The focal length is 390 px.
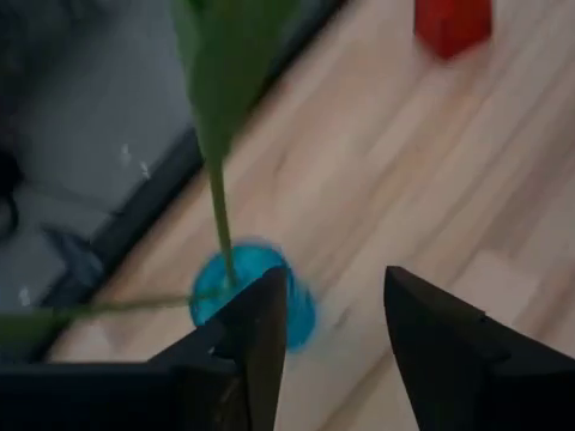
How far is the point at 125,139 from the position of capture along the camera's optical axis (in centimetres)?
182.8

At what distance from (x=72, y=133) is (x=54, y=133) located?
132 millimetres

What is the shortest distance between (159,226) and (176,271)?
5.5 cm

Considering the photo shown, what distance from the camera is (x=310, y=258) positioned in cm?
31.5

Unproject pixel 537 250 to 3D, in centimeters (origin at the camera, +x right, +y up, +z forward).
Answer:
(17.1, -2.4, 25.7)

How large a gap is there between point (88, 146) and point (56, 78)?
2.185 feet

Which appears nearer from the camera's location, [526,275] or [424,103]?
[526,275]

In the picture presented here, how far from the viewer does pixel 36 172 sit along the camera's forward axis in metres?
1.94

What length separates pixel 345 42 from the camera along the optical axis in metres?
0.40

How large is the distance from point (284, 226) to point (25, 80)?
265.8 centimetres

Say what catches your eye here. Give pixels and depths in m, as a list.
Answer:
- vase (300, 314): 0.261 m

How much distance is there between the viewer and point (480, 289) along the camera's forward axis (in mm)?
260

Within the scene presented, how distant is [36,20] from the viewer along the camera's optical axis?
8.581 ft

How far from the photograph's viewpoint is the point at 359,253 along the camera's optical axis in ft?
0.99

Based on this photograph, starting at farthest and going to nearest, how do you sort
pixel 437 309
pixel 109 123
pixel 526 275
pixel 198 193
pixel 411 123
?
pixel 109 123
pixel 198 193
pixel 411 123
pixel 526 275
pixel 437 309

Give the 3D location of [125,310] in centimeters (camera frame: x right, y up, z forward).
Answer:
(-14.8, -8.7, 35.8)

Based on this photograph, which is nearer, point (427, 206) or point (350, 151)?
point (427, 206)

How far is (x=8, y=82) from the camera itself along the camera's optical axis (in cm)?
239.8
